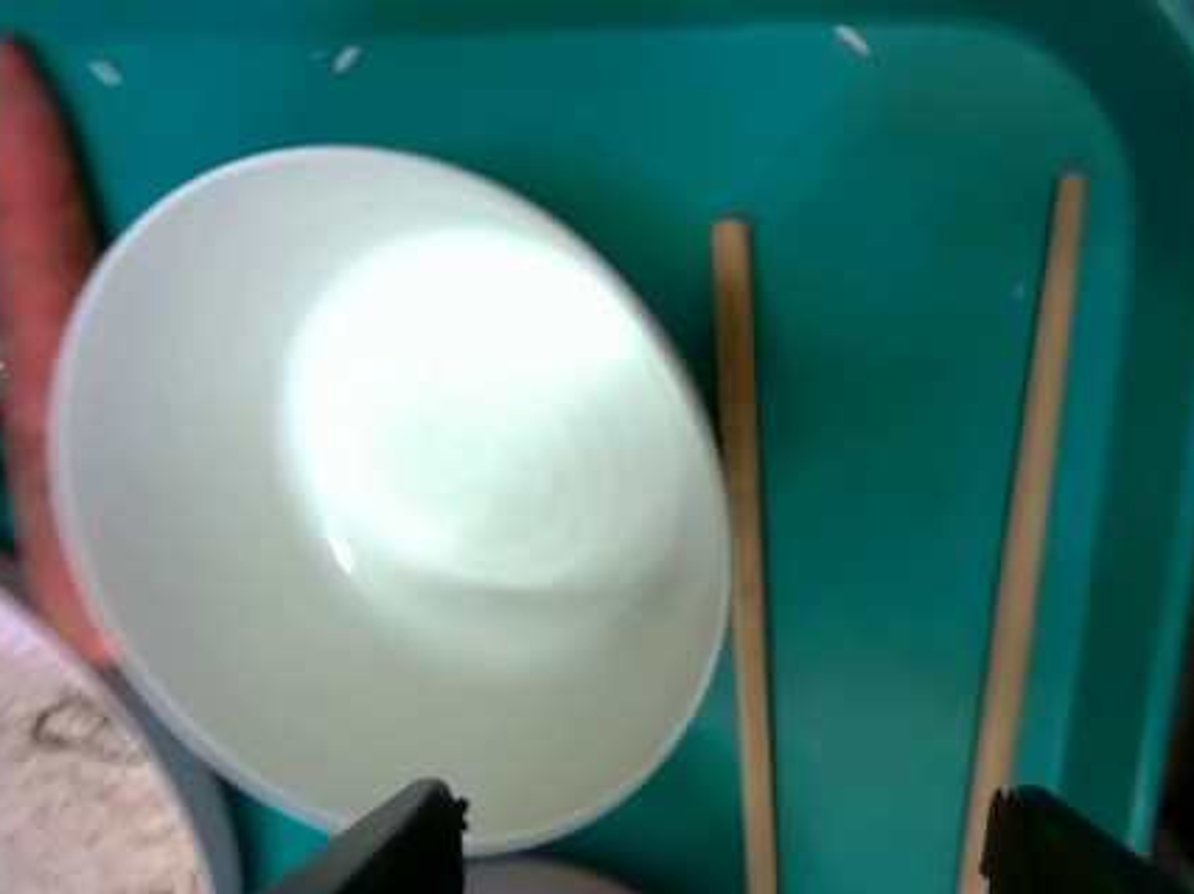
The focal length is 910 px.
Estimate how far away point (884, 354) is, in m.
0.17
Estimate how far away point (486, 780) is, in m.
0.17
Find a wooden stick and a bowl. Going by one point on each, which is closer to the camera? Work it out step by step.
Wooden stick: at (1032, 480), depth ≈ 17.2 cm
Bowl: at (390, 491), depth ≈ 19.5 cm
Depths: 17.2 < 19.5
Closer: wooden stick
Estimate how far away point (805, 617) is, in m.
0.19
